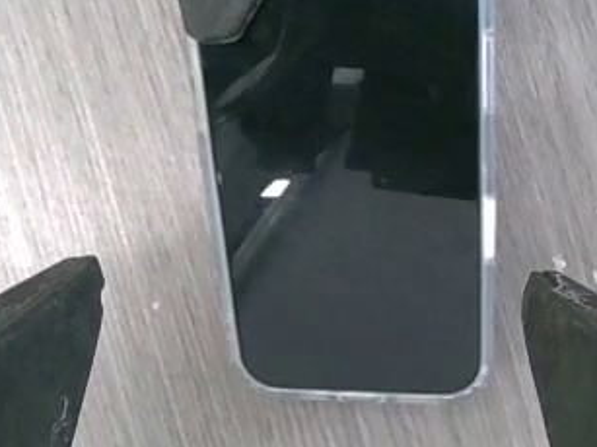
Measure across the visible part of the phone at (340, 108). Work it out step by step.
True size ≈ 7.1 cm
Edges: (207, 108), (491, 108)
Apparent size = 491 - 207 = 284 px
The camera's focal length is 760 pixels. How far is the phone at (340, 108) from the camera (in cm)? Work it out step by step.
Depth = focal length × true size / apparent size = 760 × 7.1 / 284 = 19.0 cm
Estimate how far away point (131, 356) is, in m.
0.23
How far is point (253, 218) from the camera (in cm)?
20.1
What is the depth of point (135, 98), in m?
0.23
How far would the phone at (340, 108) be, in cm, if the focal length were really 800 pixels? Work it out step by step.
Depth = focal length × true size / apparent size = 800 × 7.1 / 284 = 20.0 cm
